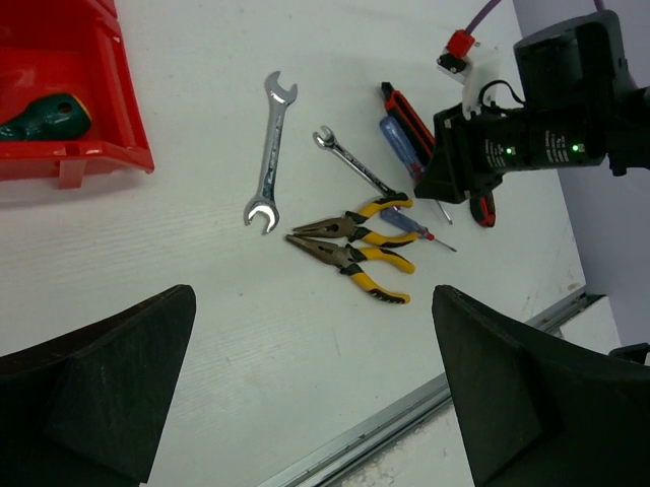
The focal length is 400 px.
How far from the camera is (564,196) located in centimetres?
73.6

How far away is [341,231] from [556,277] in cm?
46.1

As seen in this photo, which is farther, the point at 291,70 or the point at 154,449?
the point at 291,70

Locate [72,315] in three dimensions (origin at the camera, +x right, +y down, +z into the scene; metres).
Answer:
(-0.183, 0.047, 0.281)

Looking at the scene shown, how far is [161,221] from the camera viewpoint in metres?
0.325

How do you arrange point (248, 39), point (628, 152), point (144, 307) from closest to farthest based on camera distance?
point (144, 307) < point (628, 152) < point (248, 39)

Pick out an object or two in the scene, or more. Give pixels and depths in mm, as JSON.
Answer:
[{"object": "green-handled screwdriver", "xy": [46, 117], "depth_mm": 259}, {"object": "slim screwdriver shaft", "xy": [431, 235], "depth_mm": 494}]

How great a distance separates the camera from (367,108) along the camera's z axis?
0.475 m

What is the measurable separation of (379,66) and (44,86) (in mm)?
361

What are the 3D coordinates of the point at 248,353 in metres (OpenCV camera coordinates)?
(-0.070, 0.093, 0.350)

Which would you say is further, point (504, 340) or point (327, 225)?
point (327, 225)

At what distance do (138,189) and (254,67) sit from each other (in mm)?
173

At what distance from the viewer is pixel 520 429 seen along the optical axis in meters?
0.082

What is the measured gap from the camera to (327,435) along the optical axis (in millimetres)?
383

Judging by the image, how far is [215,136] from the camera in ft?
1.188

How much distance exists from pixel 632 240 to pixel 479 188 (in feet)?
1.523

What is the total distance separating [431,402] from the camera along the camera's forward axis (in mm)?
471

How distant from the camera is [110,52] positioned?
0.925 ft
